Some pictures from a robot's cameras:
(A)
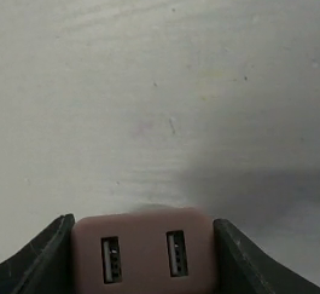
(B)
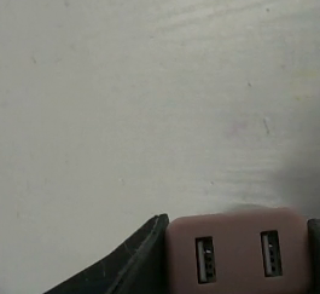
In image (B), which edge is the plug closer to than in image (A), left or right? right
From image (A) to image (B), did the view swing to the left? yes
